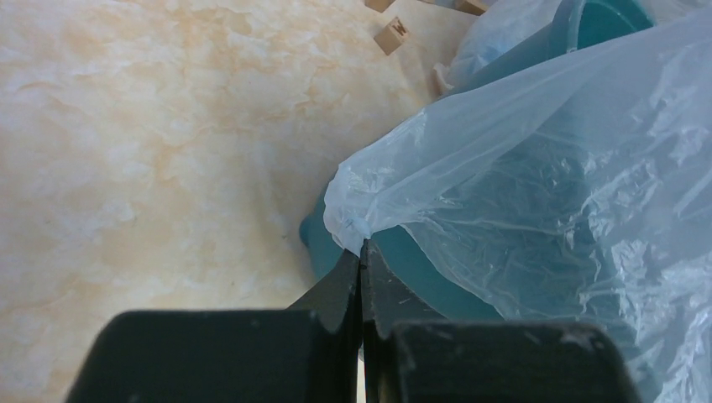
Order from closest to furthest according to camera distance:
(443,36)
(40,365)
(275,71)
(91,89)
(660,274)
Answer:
(660,274)
(40,365)
(91,89)
(275,71)
(443,36)

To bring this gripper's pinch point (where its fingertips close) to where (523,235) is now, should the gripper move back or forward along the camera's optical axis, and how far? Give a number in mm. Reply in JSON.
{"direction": "forward", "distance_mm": 66}

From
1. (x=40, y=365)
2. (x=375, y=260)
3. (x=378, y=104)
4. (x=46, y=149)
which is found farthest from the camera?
(x=378, y=104)

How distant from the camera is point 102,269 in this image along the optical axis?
0.857 feet

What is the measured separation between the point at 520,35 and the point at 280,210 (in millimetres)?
339

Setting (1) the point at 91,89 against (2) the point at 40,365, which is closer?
(2) the point at 40,365

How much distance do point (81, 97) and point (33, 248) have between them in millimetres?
117

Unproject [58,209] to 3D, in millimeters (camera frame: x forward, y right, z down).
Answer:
(254, -215, 6)

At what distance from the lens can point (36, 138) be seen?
255mm

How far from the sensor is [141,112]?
29.9 cm

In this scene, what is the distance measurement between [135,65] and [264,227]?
0.578 ft

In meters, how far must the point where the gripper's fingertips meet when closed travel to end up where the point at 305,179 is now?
0.239

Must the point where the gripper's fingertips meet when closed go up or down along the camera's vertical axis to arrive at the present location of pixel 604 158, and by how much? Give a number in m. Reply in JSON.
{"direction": "up", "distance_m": 0.045}

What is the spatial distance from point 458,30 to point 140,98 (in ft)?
1.662

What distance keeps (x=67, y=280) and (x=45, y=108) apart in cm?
12.6

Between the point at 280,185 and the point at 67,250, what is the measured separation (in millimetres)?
172

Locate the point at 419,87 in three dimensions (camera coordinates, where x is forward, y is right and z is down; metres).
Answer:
(0.515, 0.082, -0.162)

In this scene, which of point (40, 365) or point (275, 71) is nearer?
point (40, 365)

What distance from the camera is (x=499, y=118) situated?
20.1 cm

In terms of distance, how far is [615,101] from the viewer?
0.207m

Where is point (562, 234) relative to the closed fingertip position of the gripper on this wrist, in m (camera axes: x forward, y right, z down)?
(0.062, 0.118, 0.000)

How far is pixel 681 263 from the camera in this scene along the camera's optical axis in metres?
0.207

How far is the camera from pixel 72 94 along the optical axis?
27.3 centimetres

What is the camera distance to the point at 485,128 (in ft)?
0.660

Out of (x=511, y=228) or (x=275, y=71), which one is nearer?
(x=511, y=228)

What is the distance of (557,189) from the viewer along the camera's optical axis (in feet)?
0.699

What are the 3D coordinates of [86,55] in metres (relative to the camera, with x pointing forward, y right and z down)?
(0.284, -0.218, -0.115)
